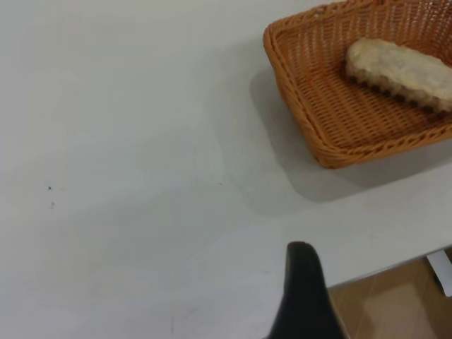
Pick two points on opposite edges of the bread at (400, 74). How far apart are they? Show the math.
True span ≈ 6.2 cm
Endpoints: (393, 96), (410, 49)
Apparent span = √((410 − 393)² + (96 − 49)²) = 50 px
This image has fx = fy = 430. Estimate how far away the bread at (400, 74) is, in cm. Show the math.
Distance from the camera = focal length × true span / apparent span = 430 × 6.2 / 50 = 53.3 cm
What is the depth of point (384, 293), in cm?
133.7
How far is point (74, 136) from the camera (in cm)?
52.5
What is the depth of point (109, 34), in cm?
60.3
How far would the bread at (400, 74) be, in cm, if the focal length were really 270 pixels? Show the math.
Distance from the camera = focal length × true span / apparent span = 270 × 6.2 / 50 = 33.5 cm
